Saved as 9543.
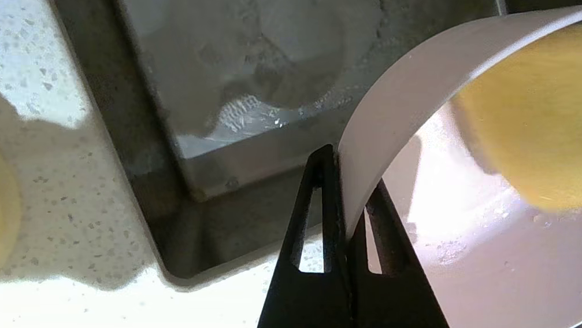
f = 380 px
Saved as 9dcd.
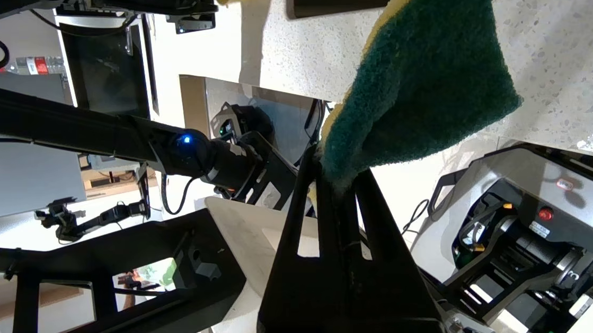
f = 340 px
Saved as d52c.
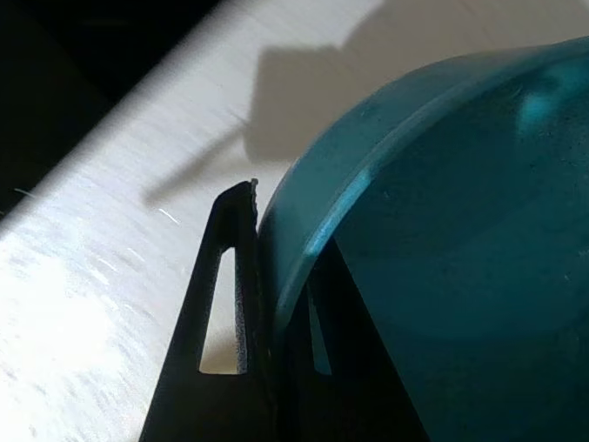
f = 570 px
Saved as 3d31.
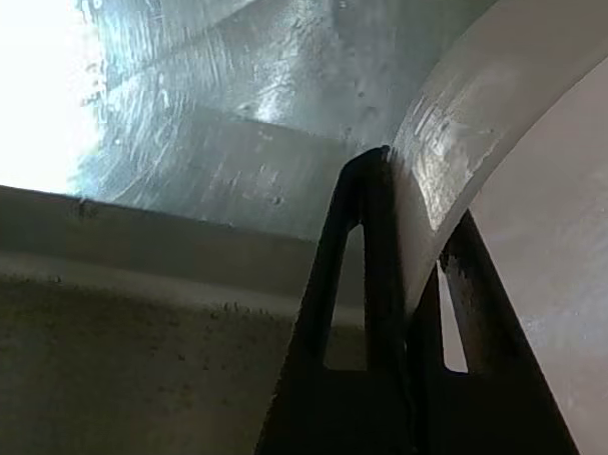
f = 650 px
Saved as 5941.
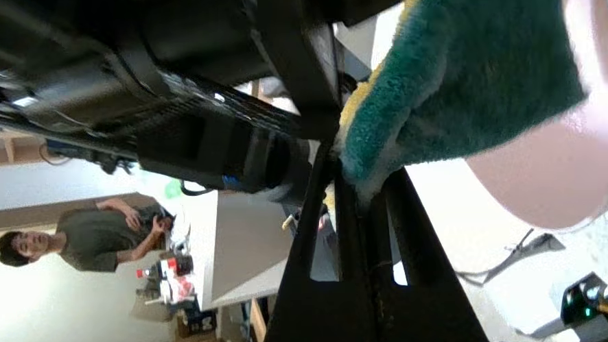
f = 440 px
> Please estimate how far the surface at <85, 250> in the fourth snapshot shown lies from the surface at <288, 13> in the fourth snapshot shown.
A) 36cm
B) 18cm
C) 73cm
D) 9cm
B
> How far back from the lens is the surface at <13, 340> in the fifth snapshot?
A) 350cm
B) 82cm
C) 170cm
A
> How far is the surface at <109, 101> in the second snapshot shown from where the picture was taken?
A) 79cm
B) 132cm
B
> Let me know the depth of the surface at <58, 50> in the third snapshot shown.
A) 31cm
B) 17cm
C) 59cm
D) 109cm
A
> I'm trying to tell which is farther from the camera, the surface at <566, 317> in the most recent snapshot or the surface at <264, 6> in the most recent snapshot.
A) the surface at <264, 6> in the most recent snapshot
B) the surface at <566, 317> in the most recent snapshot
B
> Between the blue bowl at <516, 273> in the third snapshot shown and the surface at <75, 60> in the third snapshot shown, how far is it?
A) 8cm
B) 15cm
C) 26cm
C
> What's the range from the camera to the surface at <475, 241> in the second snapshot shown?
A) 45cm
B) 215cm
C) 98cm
C
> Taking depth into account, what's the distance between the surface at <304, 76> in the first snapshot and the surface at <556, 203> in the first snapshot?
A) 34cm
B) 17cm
A
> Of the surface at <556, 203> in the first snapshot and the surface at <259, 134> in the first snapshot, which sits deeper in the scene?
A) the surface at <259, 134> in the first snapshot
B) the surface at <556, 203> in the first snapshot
A
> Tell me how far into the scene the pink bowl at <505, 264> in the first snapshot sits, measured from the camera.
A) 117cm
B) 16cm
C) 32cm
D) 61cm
B
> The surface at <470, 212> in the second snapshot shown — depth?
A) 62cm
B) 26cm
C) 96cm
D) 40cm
C
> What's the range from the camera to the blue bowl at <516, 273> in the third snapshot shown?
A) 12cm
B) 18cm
B
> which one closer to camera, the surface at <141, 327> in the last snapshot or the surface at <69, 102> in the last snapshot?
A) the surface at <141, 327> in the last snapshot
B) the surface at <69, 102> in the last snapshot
B
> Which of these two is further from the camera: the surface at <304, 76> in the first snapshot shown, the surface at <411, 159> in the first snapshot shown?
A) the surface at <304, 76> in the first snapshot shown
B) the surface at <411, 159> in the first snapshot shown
A
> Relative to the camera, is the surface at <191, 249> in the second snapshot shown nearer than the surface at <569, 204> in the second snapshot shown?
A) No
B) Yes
B
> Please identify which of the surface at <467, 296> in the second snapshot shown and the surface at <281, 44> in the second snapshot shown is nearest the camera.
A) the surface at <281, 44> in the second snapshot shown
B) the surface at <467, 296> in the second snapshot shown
A
